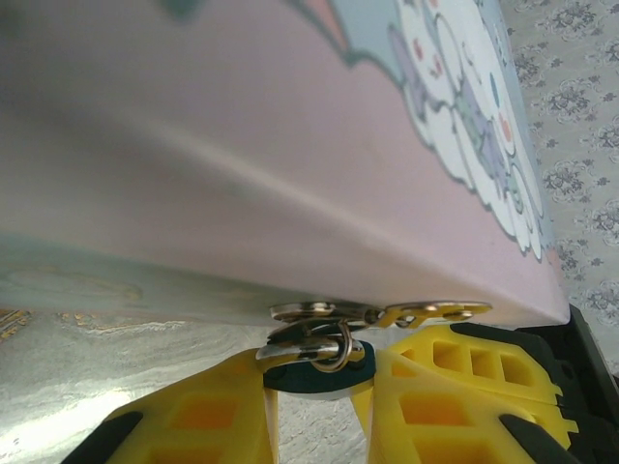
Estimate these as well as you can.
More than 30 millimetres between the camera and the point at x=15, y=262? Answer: yes
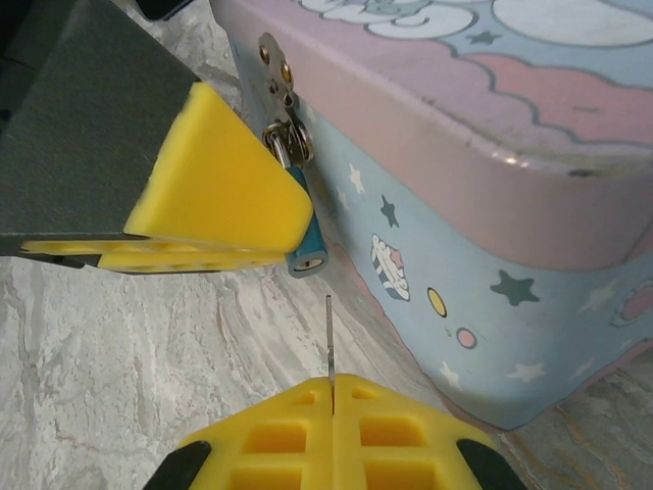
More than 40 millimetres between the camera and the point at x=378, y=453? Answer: yes
